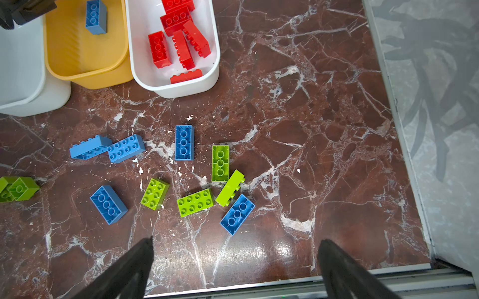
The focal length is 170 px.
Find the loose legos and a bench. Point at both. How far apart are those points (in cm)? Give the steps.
Loose legos: at (184, 142), depth ~ 33.8 cm
Bench: at (337, 129), depth ~ 33.5 cm
Difference in the image plane ~ 30.4 cm
Depth difference = 33.8 - 33.5 = 0.3 cm
Straight-line distance = sqrt(difference in the image plane**2 + depth difference**2) = sqrt(30.4**2 + 0.3**2) = 30.4 cm
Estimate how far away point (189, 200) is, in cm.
31.4
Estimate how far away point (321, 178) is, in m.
0.32
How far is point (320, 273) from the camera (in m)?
0.30
